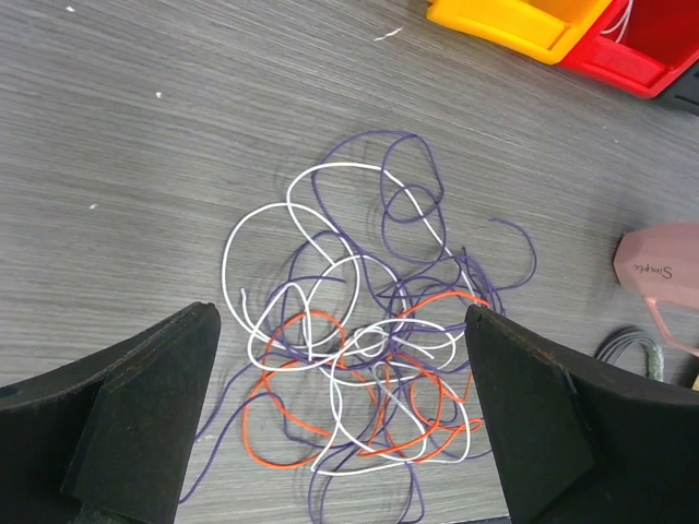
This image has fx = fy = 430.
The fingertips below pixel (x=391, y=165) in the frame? Yep
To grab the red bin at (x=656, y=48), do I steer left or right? Right
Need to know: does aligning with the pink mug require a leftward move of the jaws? Nope
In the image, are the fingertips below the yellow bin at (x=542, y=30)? Yep
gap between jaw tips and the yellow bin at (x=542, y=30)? Around 10.9 inches
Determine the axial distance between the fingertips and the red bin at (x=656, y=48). Around 11.6 inches
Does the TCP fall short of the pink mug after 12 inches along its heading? Nope
